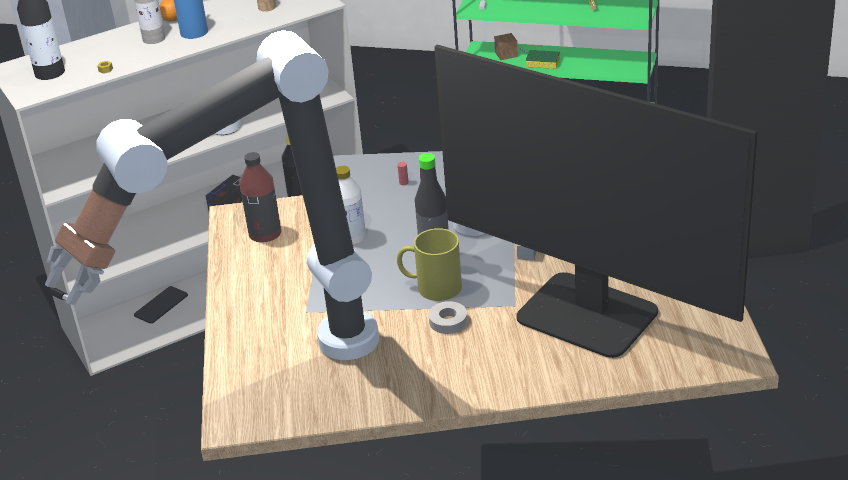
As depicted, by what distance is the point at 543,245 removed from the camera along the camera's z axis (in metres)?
2.527

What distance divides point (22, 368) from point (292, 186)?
91.7 cm

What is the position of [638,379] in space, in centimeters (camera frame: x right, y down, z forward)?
(36.8, 24.0, 241.1)

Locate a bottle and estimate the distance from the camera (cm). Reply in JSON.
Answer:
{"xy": [259, 201], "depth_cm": 276.6}

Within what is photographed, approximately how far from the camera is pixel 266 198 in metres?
2.769

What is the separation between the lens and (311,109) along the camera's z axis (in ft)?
7.283

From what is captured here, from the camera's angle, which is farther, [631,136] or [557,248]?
[557,248]

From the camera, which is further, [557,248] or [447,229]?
[447,229]

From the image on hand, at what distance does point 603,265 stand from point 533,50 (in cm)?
204.8

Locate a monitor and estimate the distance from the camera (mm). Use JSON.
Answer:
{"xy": [597, 195], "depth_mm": 2385}

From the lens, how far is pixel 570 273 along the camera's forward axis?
265.0cm

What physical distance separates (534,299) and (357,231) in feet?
1.330

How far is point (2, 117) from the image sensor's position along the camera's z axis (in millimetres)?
3655

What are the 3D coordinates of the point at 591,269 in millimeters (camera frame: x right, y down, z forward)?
(297, 52, 2487)

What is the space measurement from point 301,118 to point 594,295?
657mm

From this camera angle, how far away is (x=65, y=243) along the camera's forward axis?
2.172m

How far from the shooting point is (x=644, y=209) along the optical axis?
92.07 inches

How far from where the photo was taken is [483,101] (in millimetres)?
2428

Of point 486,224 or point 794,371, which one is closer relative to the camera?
point 486,224
